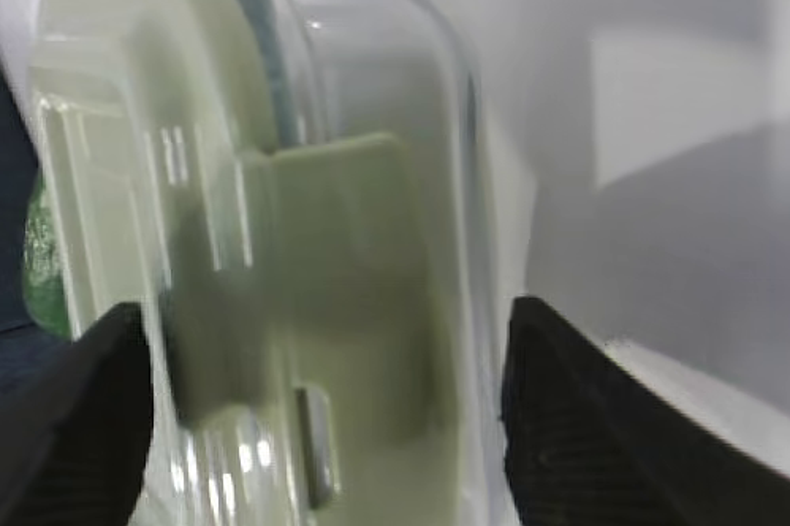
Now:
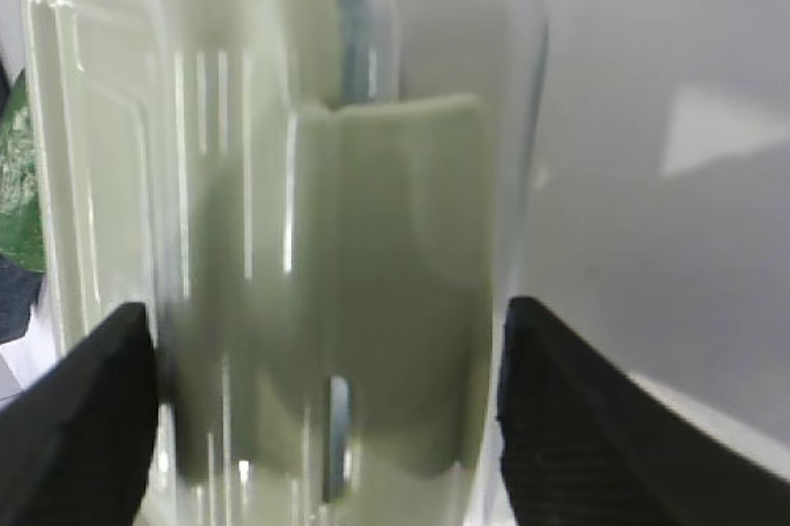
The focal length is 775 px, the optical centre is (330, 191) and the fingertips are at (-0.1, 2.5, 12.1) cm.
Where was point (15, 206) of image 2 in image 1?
[46, 279]
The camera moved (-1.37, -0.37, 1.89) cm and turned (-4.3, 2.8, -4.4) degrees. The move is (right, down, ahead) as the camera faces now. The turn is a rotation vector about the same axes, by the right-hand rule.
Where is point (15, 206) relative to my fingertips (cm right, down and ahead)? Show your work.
Match in image 1: (46, 279)
Lens distortion: small
Corrected for the turn = (46, 279) rotated by (4.3, -2.8, 4.4) degrees = (0, 198)
Shift in x = 0 - 15 = -15 px
Pixels from centre = 0 - 330 = -330 px
Depth = (focal length × move right - pixels from centre × move ahead) / shift = (775 × (-1.37) - (-330) × 1.89) / (-15) = (-1061.75 - (-623.7)) / (-15) = -438.05 / (-15) = 29.2 cm
Right of the camera = (x - centre x) × depth / focal length = (15 - 330) × 29.2 / 775 = -11.9 cm
Down from the camera = (y - centre y) × depth / focal length = (206 - 191) × 29.2 / 775 = 0.6 cm
Offset = (right, down, depth) - fingertips = (-11.9, 0.6, 29.2) - (-0.1, 2.5, 12.1) = (-11.8, -1.9, 17.1) cm
Would closing now pinch that exact spot? no
